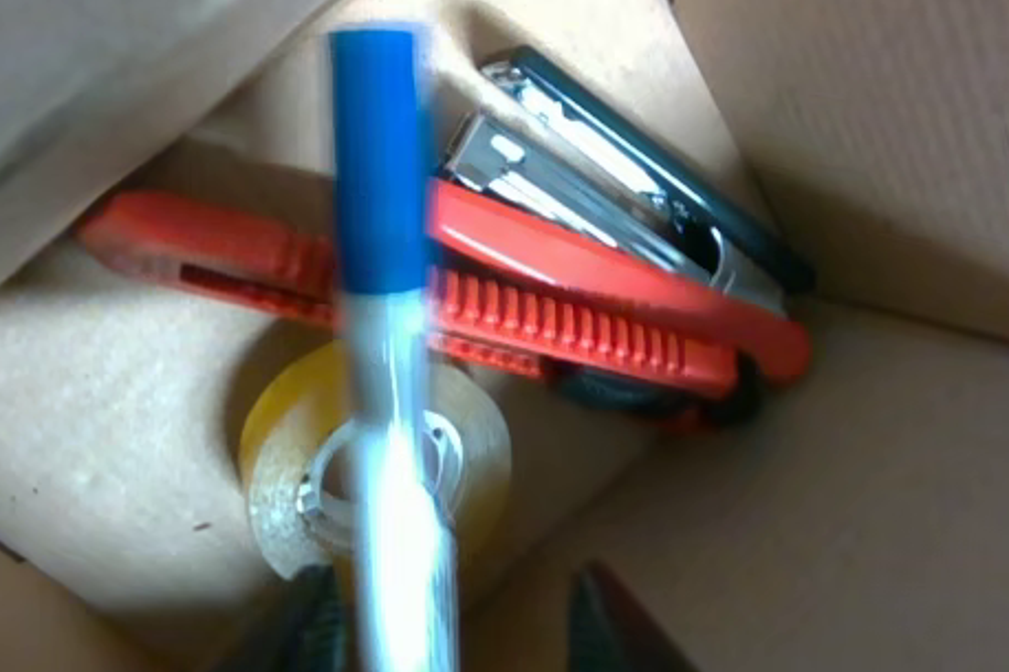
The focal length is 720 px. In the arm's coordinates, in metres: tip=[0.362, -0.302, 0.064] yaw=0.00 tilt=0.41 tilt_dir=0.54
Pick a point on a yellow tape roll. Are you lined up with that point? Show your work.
Yellow tape roll: at (294, 428)
Going straight down, the gripper lands at: (344, 450)
Offset right in the image ~ -0.010 m
Offset up in the image ~ 0.006 m
Image right, in the arm's axes = (cos(yaw), sin(yaw)) = (cos(0.00), sin(0.00)) = (1.000, 0.000)
Image up, in the arm's axes = (-sin(yaw), cos(yaw)) = (0.000, 1.000)
Move = offset right * image right + offset up * image up = -0.010 * (1.000, 0.000) + 0.006 * (0.000, 1.000) = (-0.010, 0.006) m
Target = tip + move = (0.362, -0.302) + (-0.010, 0.006) = (0.352, -0.296) m
Length of the move = sqrt((-0.010)**2 + 0.006**2) = 0.012 m
Lined up (within 0.02 m)? 0.012 < 0.02, so yes
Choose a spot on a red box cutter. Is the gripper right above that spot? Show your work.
Red box cutter: at (558, 305)
Going straight down, the gripper lands at: (344, 450)
Offset right in the image ~ 0.041 m
Offset up in the image ~ 0.030 m
Image right, in the arm's axes = (cos(yaw), sin(yaw)) = (cos(0.00), sin(0.00)) = (1.000, 0.000)
Image up, in the arm's axes = (-sin(yaw), cos(yaw)) = (0.000, 1.000)
Move = offset right * image right + offset up * image up = 0.041 * (1.000, 0.000) + 0.030 * (0.000, 1.000) = (0.041, 0.030) m
Target = tip + move = (0.362, -0.302) + (0.041, 0.030) = (0.403, -0.272) m
Length of the move = sqrt(0.041**2 + 0.030**2) = 0.051 m
Lined up (within 0.02 m)? 0.051 >= 0.02, so no
